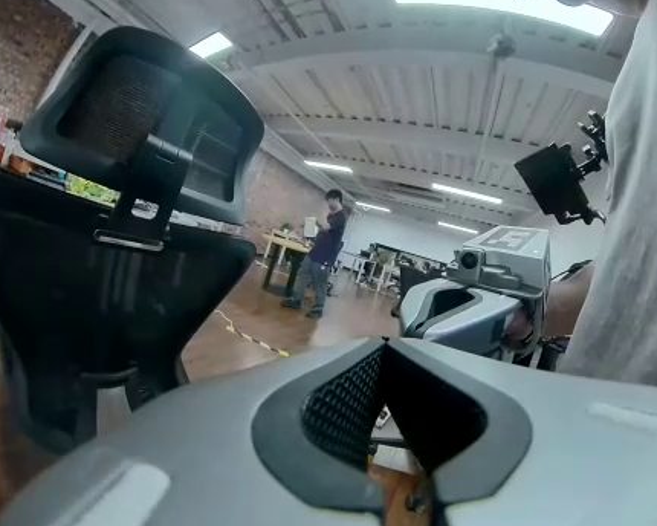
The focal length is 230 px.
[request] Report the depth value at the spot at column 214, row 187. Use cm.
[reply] 35.4 cm
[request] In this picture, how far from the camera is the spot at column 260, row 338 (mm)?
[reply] 2069 mm
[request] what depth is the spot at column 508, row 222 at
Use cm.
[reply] 389.4 cm
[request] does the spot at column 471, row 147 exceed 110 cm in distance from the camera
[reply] yes
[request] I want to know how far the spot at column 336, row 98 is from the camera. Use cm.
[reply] 296.0 cm
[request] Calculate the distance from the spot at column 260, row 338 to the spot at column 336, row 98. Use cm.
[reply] 330.2 cm
